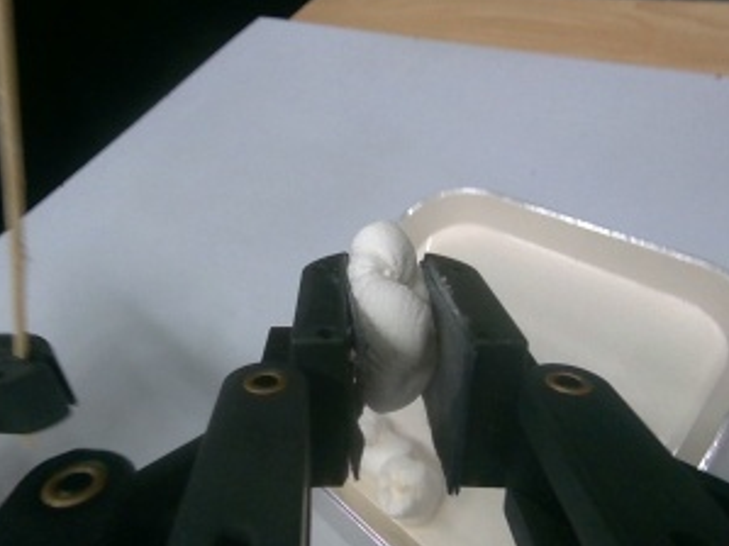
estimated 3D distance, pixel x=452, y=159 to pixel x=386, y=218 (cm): 5.3
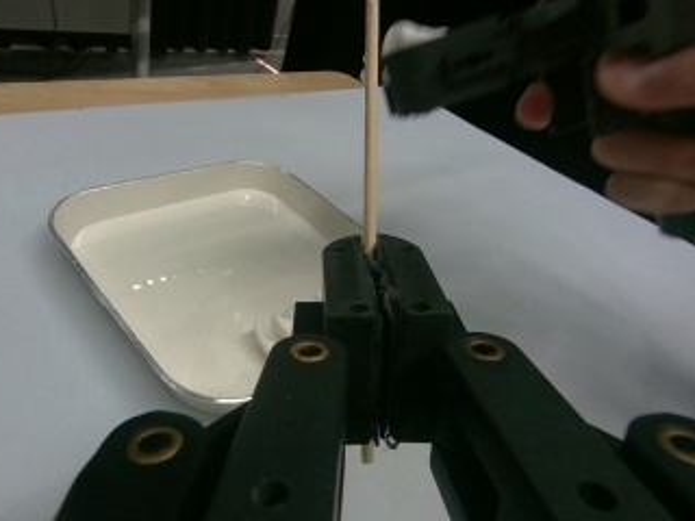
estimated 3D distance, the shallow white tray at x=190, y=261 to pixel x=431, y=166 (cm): 26.4
